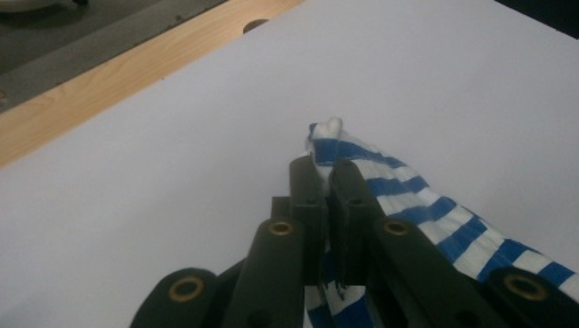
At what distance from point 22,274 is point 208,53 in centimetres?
26.2

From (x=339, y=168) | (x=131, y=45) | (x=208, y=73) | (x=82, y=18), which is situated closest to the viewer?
(x=339, y=168)

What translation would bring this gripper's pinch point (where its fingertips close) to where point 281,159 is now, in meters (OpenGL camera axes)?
(-0.017, 0.012, -0.156)

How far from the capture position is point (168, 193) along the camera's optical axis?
25.4cm

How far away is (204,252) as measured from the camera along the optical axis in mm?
230

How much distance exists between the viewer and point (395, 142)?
0.278 metres

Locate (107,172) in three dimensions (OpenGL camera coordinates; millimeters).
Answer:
(-164, -8, -264)

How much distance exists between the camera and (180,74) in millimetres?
322

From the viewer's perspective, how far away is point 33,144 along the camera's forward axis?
0.995ft

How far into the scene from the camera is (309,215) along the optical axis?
8.1cm

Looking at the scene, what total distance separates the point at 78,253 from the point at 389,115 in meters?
0.296

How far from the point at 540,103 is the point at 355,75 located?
0.619 ft

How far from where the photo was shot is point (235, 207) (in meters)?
0.247

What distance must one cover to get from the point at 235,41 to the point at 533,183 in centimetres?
33.3

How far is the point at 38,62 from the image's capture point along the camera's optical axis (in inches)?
47.00

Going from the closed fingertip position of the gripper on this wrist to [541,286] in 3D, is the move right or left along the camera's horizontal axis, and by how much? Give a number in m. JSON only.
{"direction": "right", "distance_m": 0.039}

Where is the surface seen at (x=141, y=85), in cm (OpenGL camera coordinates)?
(-17.3, 9.1, -34.3)

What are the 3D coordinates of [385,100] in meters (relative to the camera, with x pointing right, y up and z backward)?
(0.098, 0.065, -0.303)

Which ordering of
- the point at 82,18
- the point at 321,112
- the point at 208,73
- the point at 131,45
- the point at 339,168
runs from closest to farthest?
the point at 339,168 < the point at 321,112 < the point at 208,73 < the point at 131,45 < the point at 82,18

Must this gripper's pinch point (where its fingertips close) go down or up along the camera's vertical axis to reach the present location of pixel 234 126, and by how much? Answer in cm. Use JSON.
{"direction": "up", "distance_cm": 4.4}

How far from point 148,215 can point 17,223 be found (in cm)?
10.7

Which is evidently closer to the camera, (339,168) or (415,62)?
(339,168)

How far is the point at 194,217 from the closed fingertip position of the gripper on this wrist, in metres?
0.161

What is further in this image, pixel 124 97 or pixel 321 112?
pixel 124 97

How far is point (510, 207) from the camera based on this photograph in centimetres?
24.7

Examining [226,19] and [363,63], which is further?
[226,19]
